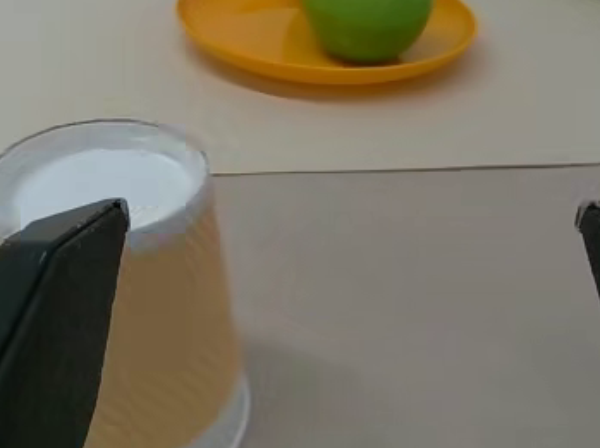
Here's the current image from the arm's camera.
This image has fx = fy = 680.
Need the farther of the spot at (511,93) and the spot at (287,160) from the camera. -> the spot at (511,93)
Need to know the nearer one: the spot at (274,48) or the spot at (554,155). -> the spot at (554,155)
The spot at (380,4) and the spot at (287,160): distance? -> 0.117 m
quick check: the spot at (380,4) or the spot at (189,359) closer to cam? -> the spot at (189,359)
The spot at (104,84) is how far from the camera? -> 0.381 m
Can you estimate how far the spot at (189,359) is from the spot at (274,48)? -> 0.289 m
